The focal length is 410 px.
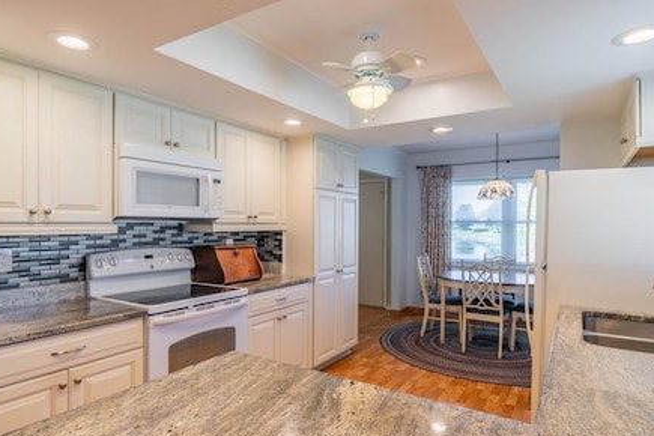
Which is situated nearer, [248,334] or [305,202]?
[248,334]

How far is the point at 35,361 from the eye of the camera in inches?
64.9

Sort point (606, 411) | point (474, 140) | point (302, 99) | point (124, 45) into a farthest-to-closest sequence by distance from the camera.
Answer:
point (474, 140), point (302, 99), point (124, 45), point (606, 411)

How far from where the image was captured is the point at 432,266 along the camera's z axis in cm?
587

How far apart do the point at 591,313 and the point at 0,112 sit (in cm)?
310

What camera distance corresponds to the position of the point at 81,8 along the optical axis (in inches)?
59.4

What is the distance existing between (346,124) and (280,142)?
63 cm

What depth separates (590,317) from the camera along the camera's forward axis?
7.06 feet

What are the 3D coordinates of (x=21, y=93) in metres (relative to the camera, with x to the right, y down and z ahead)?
(-1.48, -0.60, 1.95)

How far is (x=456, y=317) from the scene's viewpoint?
516 cm

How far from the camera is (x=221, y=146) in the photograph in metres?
3.01

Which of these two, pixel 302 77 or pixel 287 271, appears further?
pixel 287 271

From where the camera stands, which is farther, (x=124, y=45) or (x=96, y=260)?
(x=96, y=260)

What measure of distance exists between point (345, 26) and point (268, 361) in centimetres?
184

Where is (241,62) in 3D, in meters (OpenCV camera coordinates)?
(-0.50, -0.91, 2.37)

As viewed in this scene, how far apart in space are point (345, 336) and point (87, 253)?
7.81 ft

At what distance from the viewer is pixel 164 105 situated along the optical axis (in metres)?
2.61

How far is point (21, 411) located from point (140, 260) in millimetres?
1137

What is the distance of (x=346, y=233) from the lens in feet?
13.1

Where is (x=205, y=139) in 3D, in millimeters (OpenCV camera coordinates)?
(-871, -563, 2884)

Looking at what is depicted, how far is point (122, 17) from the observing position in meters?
1.58

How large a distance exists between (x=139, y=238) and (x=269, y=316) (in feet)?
3.50

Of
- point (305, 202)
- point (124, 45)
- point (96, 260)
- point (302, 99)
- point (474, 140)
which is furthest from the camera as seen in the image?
point (474, 140)
